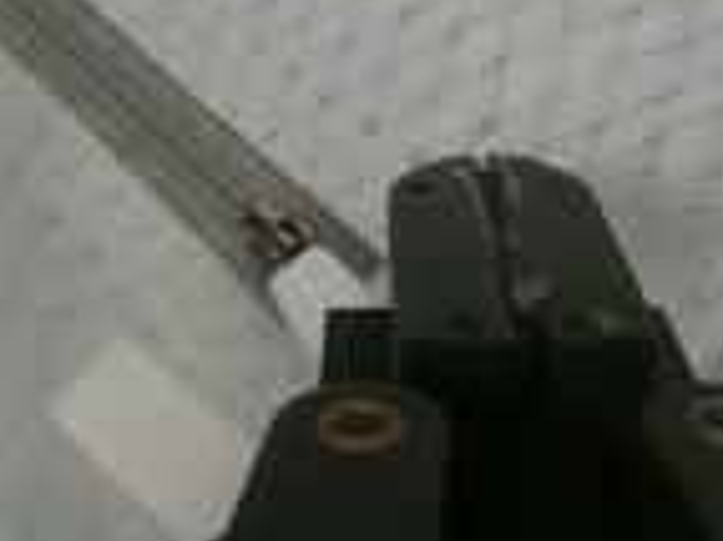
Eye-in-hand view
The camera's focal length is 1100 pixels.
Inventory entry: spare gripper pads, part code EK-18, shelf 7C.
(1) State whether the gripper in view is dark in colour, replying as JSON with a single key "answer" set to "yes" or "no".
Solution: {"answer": "yes"}
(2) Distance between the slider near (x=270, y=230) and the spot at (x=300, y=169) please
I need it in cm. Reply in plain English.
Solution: 1.0 cm or so.
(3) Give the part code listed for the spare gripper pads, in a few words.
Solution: EK-18
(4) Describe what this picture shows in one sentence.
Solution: A dark gripper is close to a grey zipper with a copper-coloured slider and a white pull, with a white ribbed piece nearby, all on a pale patterned surface.
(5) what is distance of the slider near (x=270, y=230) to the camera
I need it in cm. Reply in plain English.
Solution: That's 12.1 cm.
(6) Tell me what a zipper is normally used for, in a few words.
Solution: Fastening two fabric edges together
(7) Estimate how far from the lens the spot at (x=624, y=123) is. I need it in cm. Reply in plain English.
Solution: Looks like 11.6 cm.
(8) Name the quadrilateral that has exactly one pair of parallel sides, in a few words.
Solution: A trapezoid (trapezium)
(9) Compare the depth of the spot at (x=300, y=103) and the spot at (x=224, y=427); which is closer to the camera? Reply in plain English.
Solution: The spot at (x=224, y=427) is closest.
